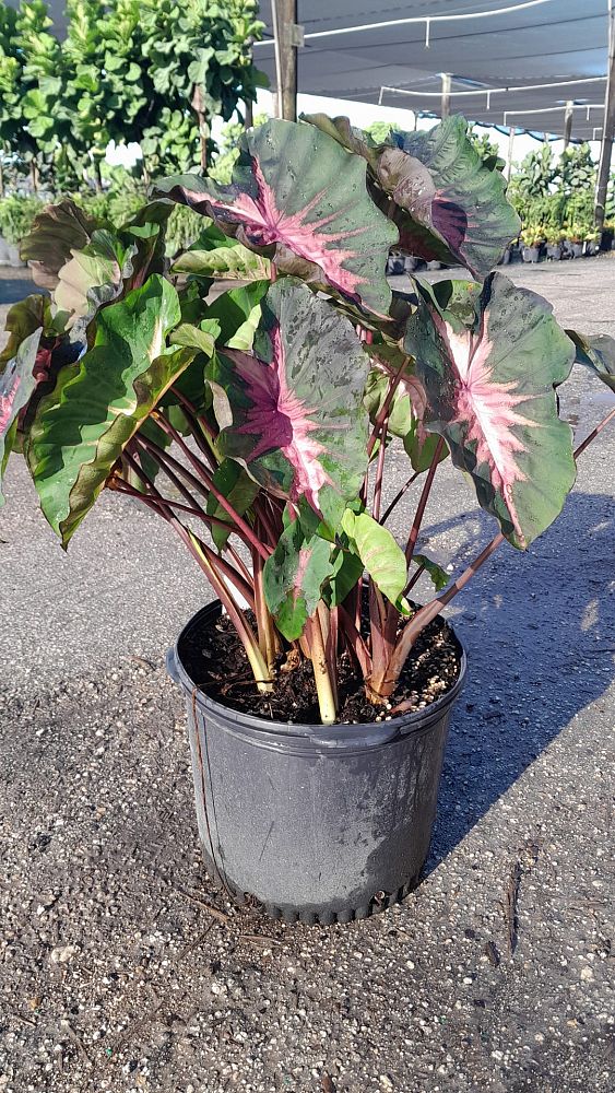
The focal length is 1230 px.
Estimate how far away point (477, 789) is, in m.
1.47
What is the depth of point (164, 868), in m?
1.33
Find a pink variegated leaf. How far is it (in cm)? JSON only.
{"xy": [498, 396], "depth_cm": 105.5}
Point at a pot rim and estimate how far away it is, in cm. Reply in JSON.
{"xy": [304, 728], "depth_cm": 112.3}
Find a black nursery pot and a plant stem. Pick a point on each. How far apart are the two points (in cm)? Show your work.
Black nursery pot: at (314, 800), depth ≈ 116.9 cm
Plant stem: at (231, 609), depth ≈ 124.9 cm
Gap across the image ≈ 19.6 cm
Depth gap = 124.9 - 116.9 = 8.0 cm
Distance = √(gap across the image² + depth gap²) = √(19.6² + 8.0²) = 21.2 cm
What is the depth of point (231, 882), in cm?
127.0
